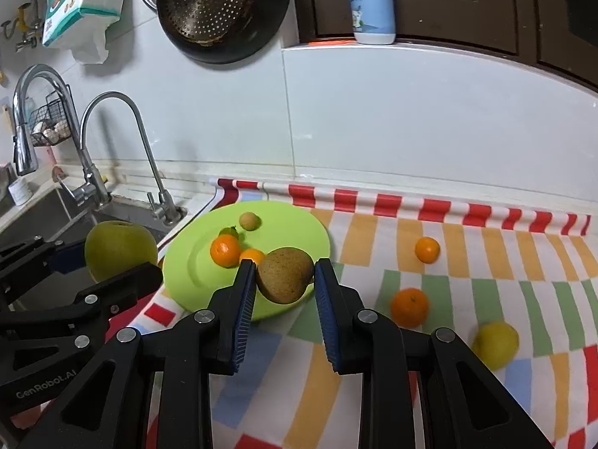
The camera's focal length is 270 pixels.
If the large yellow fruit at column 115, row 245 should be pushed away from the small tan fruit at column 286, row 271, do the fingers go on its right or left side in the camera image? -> Right.
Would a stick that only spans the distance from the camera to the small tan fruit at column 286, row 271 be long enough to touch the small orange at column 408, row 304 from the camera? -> No.
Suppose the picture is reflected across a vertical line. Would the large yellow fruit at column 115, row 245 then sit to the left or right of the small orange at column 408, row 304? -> Right.
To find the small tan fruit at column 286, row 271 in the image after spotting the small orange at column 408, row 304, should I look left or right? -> Left.
